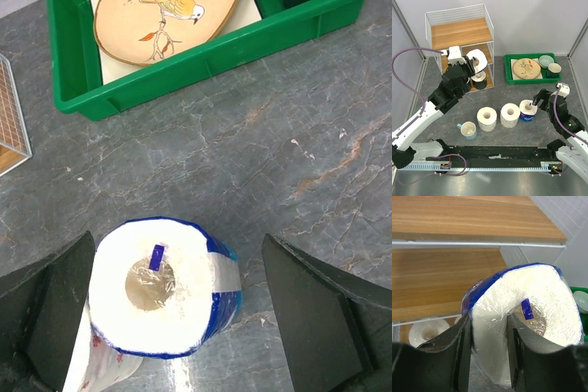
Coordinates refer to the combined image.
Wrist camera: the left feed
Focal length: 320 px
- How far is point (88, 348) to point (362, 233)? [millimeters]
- 259 millimeters
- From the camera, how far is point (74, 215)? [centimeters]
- 39.8 centimeters
